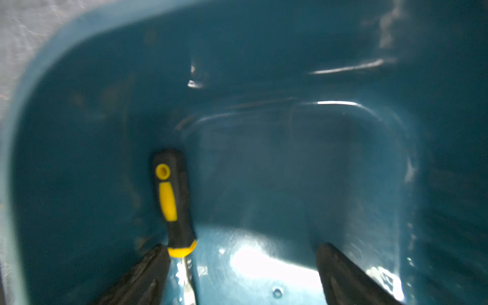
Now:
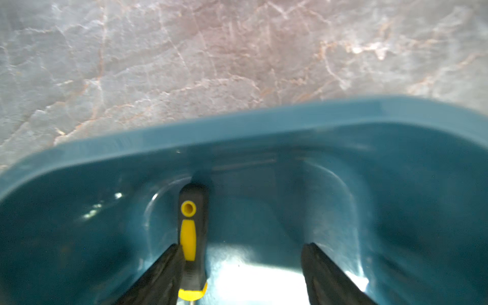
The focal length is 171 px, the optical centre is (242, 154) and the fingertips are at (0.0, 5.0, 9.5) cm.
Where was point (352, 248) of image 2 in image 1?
[390, 237]
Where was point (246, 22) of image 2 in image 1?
out of view
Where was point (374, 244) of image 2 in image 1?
[420, 228]
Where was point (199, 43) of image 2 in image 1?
out of view
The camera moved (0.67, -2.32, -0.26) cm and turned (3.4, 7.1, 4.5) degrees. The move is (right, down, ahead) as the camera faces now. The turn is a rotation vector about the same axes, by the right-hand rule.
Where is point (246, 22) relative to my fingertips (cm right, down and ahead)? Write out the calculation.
In image 1: out of view, so can't triangulate
Depth by eye ≈ 10.2 cm
Right of the camera ≈ 0.3 cm
Down from the camera ≈ -7.4 cm
Offset = (right, down, depth) − fingertips = (0.3, -7.4, 10.2) − (0.0, 5.0, 9.5) = (0.3, -12.4, 0.7) cm
Between the fingers? no
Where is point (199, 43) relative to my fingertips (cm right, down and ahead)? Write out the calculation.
In image 1: out of view, so can't triangulate
Depth by eye ≈ 10.5 cm
Right of the camera ≈ -2.6 cm
Down from the camera ≈ -6.4 cm
Offset = (right, down, depth) − fingertips = (-2.6, -6.4, 10.5) − (0.0, 5.0, 9.5) = (-2.6, -11.4, 1.0) cm
Between the fingers? no
